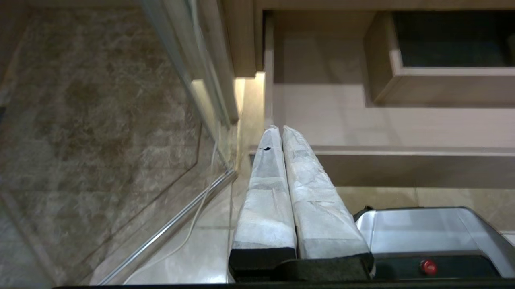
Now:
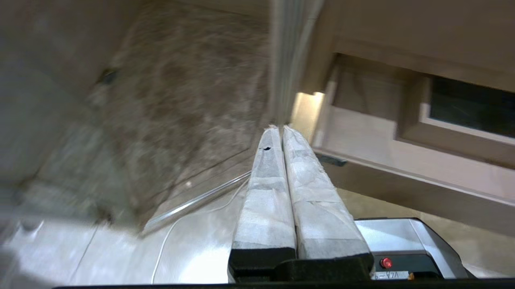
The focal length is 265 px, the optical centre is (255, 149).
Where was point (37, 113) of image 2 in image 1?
out of view
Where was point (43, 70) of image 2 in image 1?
out of view
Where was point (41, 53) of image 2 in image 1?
out of view
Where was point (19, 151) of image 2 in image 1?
out of view
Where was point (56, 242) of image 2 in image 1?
out of view
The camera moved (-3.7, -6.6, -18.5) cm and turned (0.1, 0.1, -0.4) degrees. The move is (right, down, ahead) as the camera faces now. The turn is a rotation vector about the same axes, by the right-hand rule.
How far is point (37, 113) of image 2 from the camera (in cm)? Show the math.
Match in image 1: out of view, so can't triangulate
Depth by eye ≈ 112.3 cm
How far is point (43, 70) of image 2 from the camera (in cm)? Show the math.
Match in image 1: out of view, so can't triangulate
Depth by eye ≈ 115.0 cm
